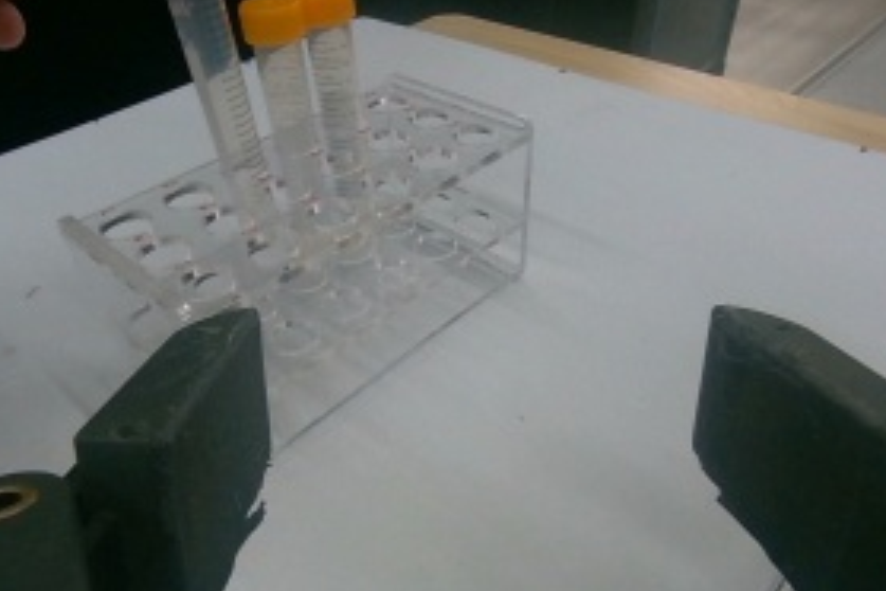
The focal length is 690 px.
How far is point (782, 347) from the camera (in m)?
0.09
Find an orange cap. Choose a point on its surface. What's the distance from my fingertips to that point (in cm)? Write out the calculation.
Where the fingertips would meet: pixel (489, 402), depth ≈ 11.2 cm
Orange cap: pixel (265, 20), depth ≈ 22.5 cm
Ahead = object depth − fingertip depth = 22.5 − 11.2 = 11.3 cm
Right of the fingertips ≈ -6.4 cm
Down from the fingertips ≈ -11.8 cm
Straight-line distance = √(ahead² + right² + down²) = √(11.3² + (-6.4)² + (-11.8)²) = 17.5 cm
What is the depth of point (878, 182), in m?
0.36
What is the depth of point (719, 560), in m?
0.21
